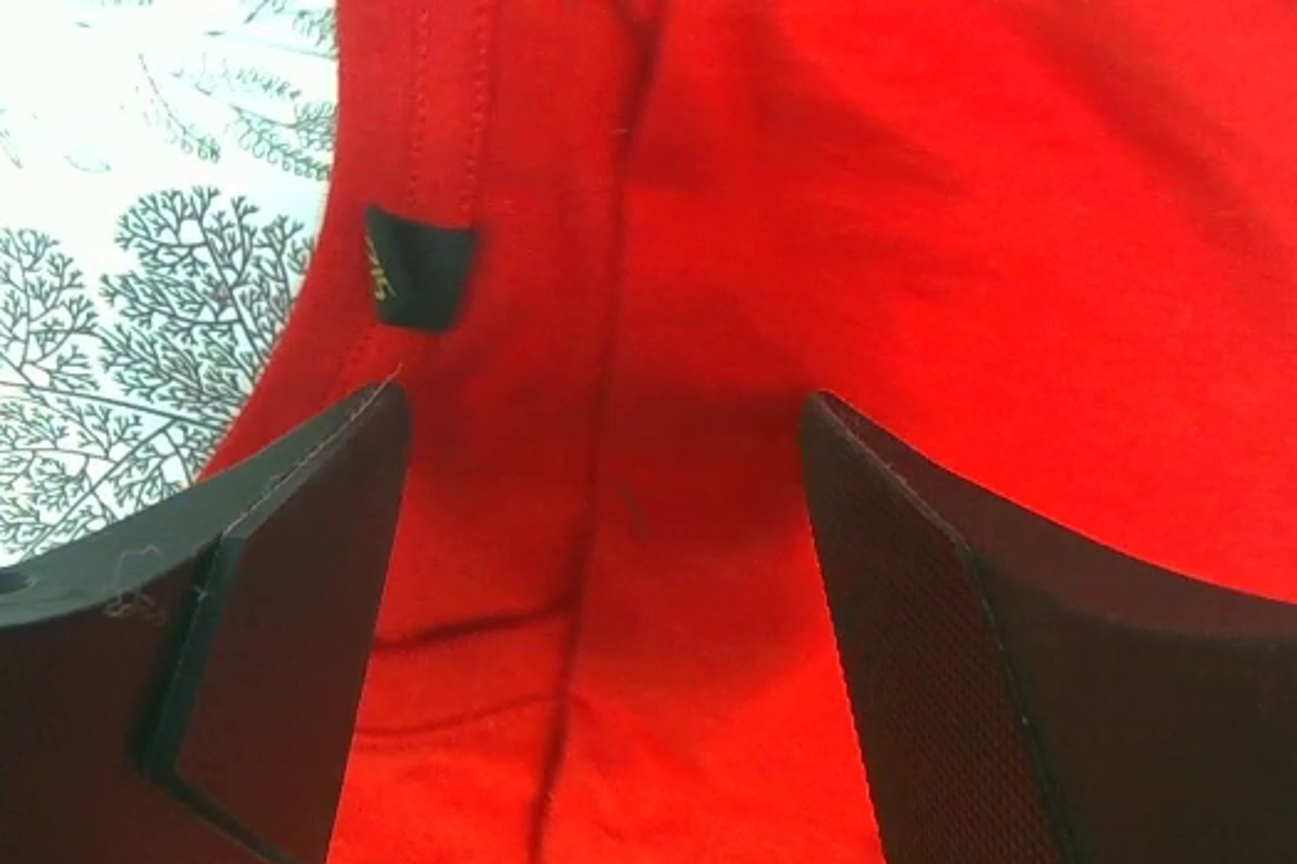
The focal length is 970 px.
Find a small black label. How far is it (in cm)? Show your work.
Location: (417, 261)
Endpoints: (400, 324), (422, 223)
Size in pixels = sqrt((422 - 400)^2 + (324 - 223)^2) = 103 px
Real size: about 1.6 cm
Depth = focal length * real size / size in pixels = 970 * 1.6 / 103 = 15.1 cm
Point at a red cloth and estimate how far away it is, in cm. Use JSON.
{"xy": [929, 58], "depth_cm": 13.1}
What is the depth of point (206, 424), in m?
0.159
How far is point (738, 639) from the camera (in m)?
0.161
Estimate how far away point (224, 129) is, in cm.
14.1
